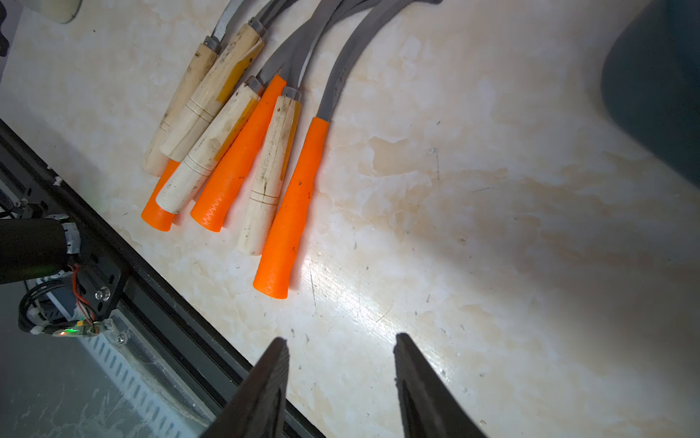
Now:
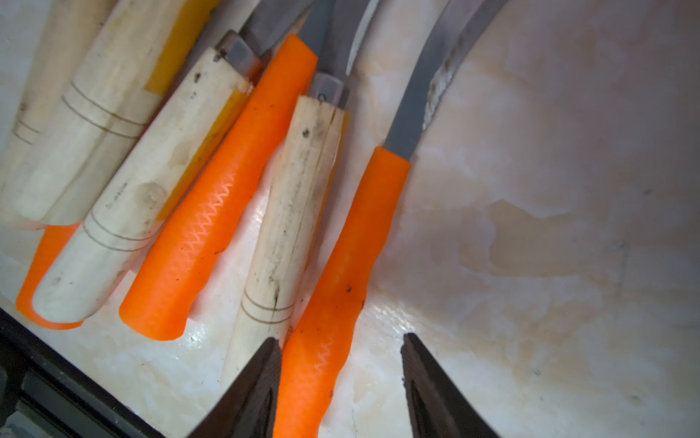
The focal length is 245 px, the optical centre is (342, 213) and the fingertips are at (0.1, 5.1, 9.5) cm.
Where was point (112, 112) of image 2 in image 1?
[203, 108]
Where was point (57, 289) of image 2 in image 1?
[168, 190]
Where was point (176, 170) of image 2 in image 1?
[225, 133]
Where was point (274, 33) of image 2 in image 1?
[269, 75]
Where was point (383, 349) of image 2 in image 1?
[326, 229]
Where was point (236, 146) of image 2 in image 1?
[252, 123]
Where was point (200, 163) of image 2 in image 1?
[236, 132]
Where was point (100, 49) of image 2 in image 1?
[202, 85]
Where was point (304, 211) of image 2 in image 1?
[278, 144]
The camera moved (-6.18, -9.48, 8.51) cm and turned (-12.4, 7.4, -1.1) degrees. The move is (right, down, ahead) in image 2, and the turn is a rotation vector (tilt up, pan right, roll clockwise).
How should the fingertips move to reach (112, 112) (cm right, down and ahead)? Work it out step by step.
Same point in image 1: (203, 108)
Lens distortion: small, but non-square pixels can throw off triangulation
Depth by eye ≈ 8.8 cm
Right of the camera ≈ -8.3 cm
Down from the camera ≈ -3.4 cm
Offset = (right, down, depth) − fingertips = (-8.3, -3.4, 8.8) − (0.1, 5.1, 9.5) = (-8.4, -8.5, -0.7) cm
Between the fingers? no
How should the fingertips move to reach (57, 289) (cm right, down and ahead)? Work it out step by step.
Same point in image 1: (168, 190)
Lens distortion: small
Corrected for the turn = (168, 190) rotated by (12.4, -7.4, 1.1) degrees = (105, 124)
Shift in y = 124 − 289 = -165 px
Pixels from centre = 124 − 213 = -89 px
Depth = (focal length × move down − pixels from centre × move ahead) ÷ shift = (245 × (-9.48) − (-89) × 8.51) ÷ (-165) = (-2322.6 − (-757.39)) ÷ (-165) = -1565.21 ÷ (-165) = 9.5 cm
Right of the camera = (x − centre x) × depth ÷ focal length = (57 − 342) × 9.5 ÷ 245 = -11.1 cm
Down from the camera = (y − centre y) × depth ÷ focal length = (289 − 213) × 9.5 ÷ 245 = 2.9 cm
Offset = (right, down, depth) − fingertips = (-11.1, 2.9, 9.5) − (0.1, 5.1, 9.5) = (-11.2, -2.2, 0.0) cm
Between the fingers? no
